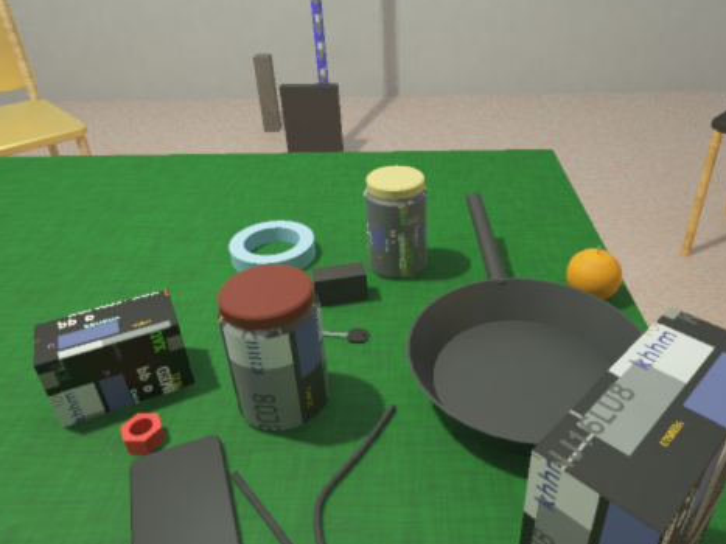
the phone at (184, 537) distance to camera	47 centimeters
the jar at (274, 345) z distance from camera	50 centimeters
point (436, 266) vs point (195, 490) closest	point (195, 490)
